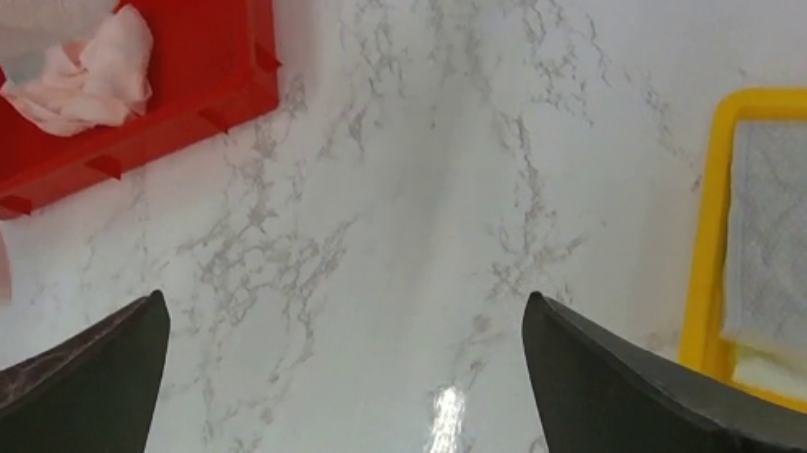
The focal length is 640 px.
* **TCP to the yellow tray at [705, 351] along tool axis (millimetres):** 86
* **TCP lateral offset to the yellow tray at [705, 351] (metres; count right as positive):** 0.19
